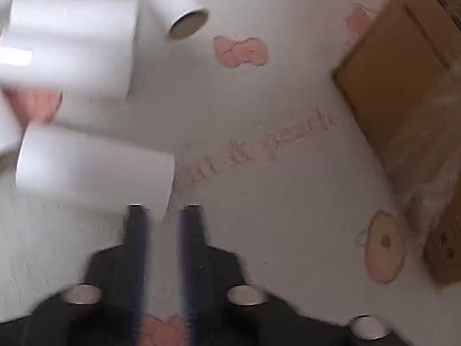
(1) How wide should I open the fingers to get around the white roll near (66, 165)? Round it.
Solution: around 0.04 m
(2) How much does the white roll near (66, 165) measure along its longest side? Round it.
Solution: around 0.09 m
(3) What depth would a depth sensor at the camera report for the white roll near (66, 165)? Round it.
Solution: around 0.23 m
